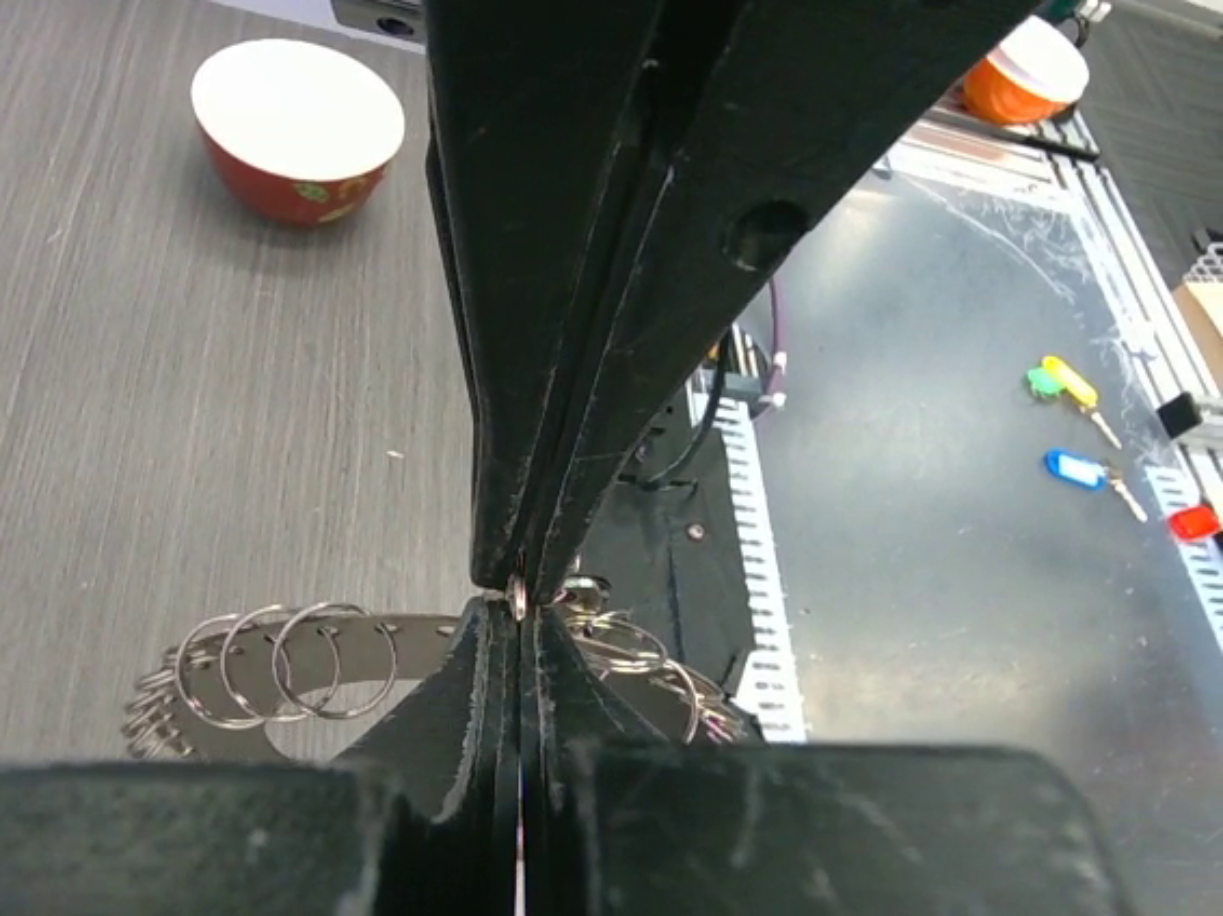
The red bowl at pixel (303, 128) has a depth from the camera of 510 millimetres.
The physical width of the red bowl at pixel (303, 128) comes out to 116 millimetres.
